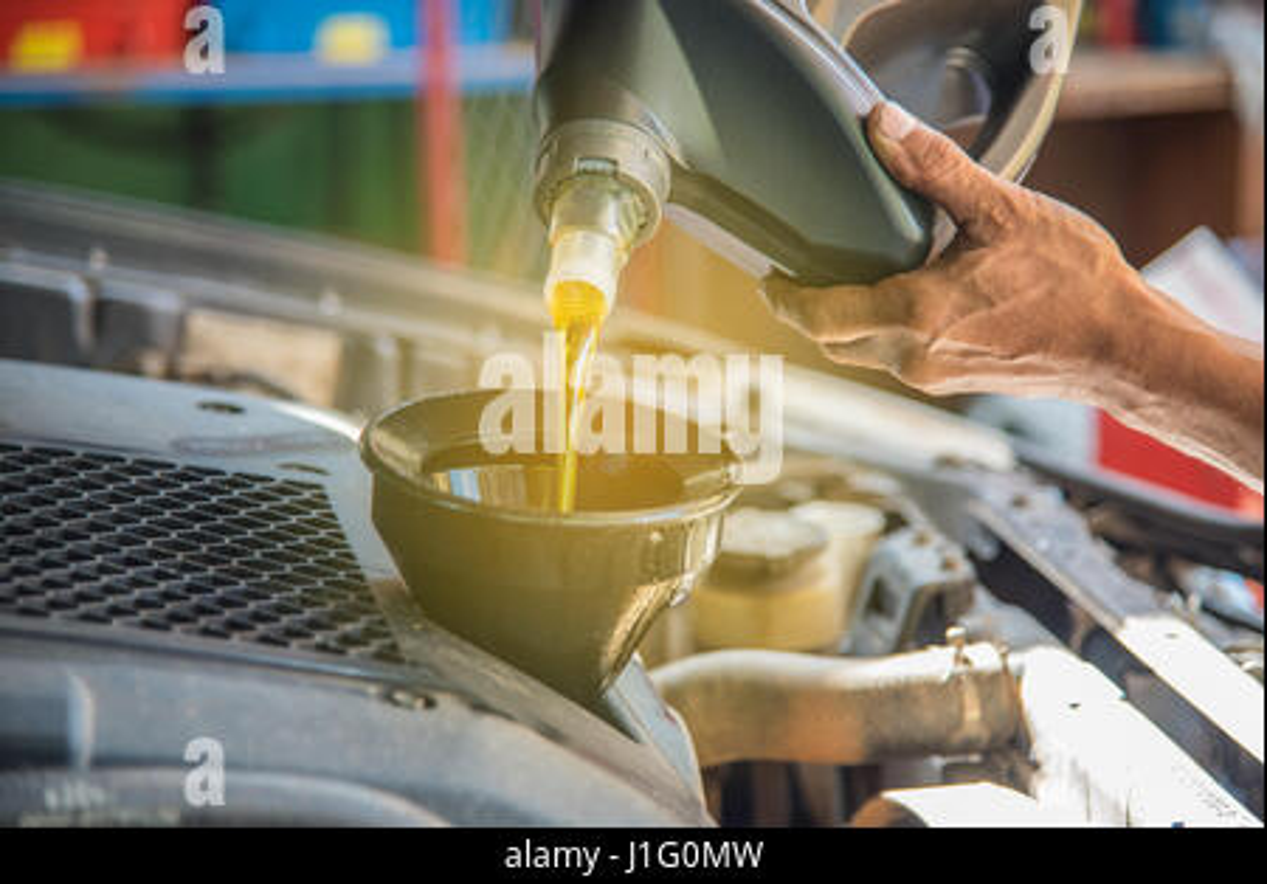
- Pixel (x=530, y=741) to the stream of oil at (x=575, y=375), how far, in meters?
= 0.143
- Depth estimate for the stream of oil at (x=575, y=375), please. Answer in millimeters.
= 739
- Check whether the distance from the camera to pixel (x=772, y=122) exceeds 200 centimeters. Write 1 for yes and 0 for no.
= 0
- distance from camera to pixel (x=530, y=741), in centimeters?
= 67.6
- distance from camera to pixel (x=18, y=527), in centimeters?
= 72.8
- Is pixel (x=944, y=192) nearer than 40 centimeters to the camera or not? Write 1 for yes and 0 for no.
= 0
